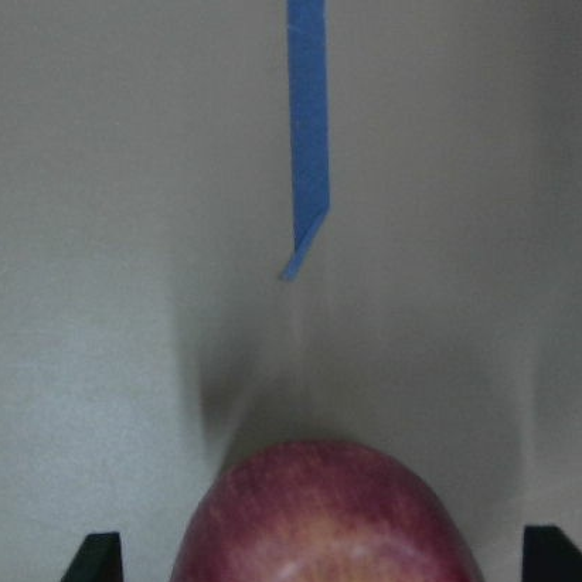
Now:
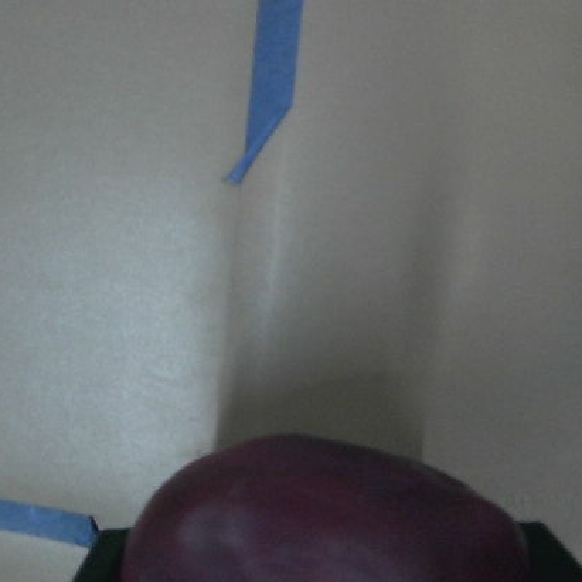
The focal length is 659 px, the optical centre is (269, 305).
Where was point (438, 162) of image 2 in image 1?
[460, 236]
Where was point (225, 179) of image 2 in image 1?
[282, 276]
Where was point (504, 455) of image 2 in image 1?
[556, 474]
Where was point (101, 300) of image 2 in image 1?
[180, 401]
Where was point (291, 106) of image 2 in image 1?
[330, 208]
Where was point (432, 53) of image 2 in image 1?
[441, 150]
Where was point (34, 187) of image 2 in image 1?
[108, 309]
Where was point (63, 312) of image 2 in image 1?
[145, 418]
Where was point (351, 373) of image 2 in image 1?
[415, 426]
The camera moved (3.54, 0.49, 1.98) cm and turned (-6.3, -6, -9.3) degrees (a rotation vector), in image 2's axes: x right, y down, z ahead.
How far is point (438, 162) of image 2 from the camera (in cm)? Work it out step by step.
Same point in image 1: (460, 236)
Lens distortion: small
Corrected for the turn = (460, 236) rotated by (6.3, 6, 9.3) degrees = (556, 197)
Disparity in x = 556 − 438 = 118 px
Pixels from centre = 556 − 269 = 287 px
Depth = (focal length × move right − pixels from centre × move ahead) / disparity = (659 × 3.54 − 287 × 1.98) / 118 = (2332.86 − 568.26) / 118 = 1764.6 / 118 = 15.0 cm
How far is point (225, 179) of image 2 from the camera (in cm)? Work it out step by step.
Same point in image 1: (282, 276)
Lens distortion: small
Corrected for the turn = (282, 276) rotated by (6.3, 6, 9.3) degrees = (362, 211)
Disparity in x = 362 − 225 = 137 px
Pixels from centre = 362 − 269 = 93 px
Depth = (focal length × move right − pixels from centre × move ahead) / disparity = (659 × 3.54 − 93 × 1.98) / 137 = (2332.86 − 184.14) / 137 = 2148.72 / 137 = 15.7 cm
